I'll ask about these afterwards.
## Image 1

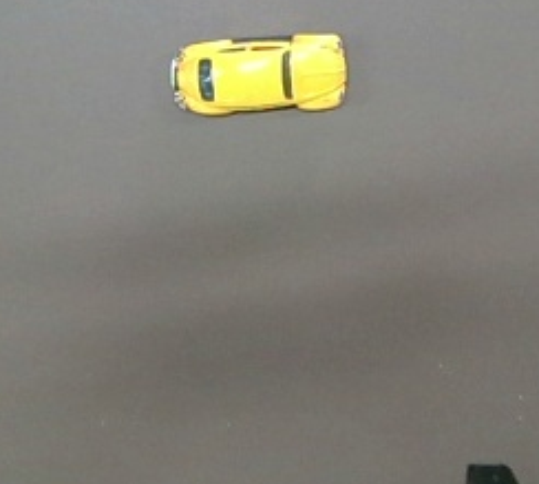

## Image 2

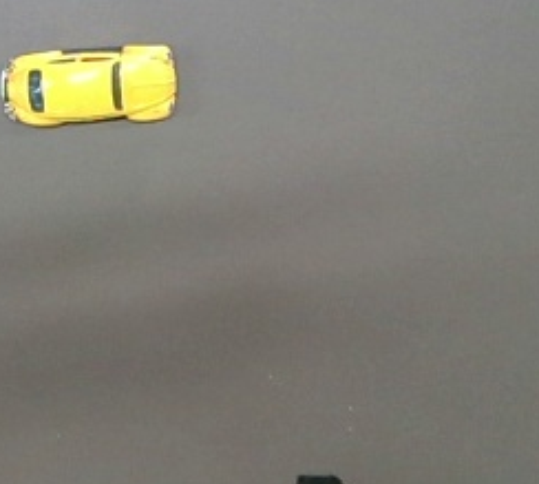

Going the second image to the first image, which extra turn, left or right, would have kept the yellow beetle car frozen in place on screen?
Right
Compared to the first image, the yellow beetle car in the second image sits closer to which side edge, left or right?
Left
